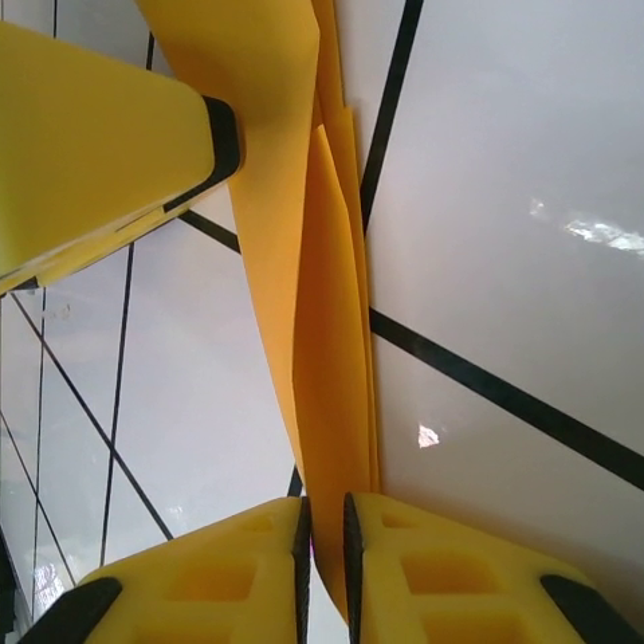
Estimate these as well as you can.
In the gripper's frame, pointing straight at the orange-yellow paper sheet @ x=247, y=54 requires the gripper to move up.
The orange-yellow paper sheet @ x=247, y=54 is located 9.3 centimetres from the end effector's fingertips.
